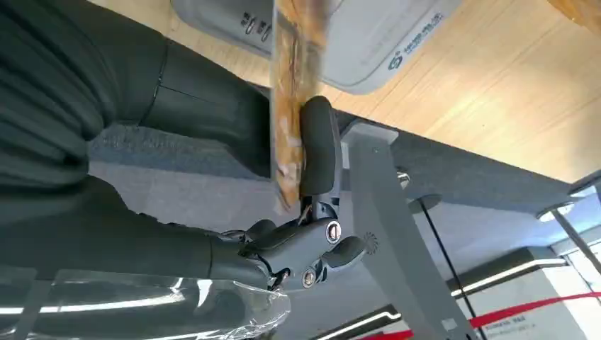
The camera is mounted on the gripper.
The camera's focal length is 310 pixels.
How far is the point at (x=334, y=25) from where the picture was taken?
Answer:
Depth: 14.4 centimetres.
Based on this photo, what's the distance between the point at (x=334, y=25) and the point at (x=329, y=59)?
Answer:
1.8 centimetres or so.
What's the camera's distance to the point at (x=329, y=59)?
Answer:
Its depth is about 15.7 centimetres.
